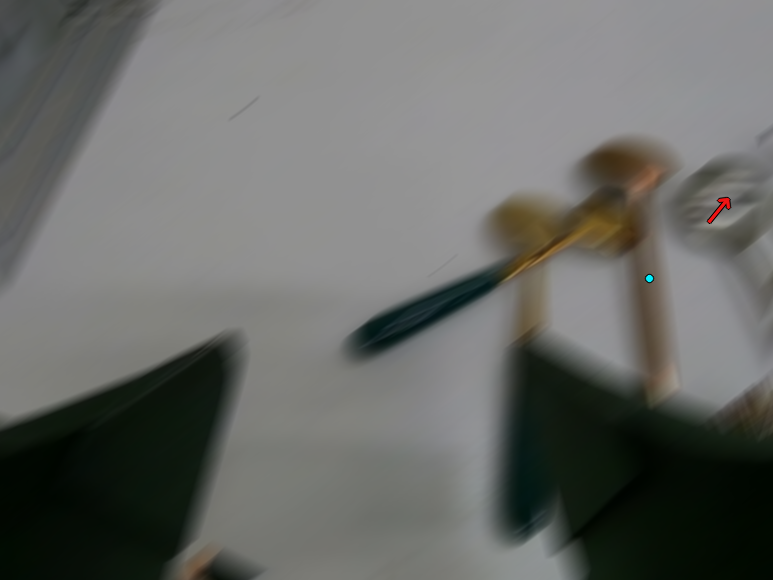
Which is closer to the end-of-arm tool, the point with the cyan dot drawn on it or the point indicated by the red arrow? The point with the cyan dot drawn on it
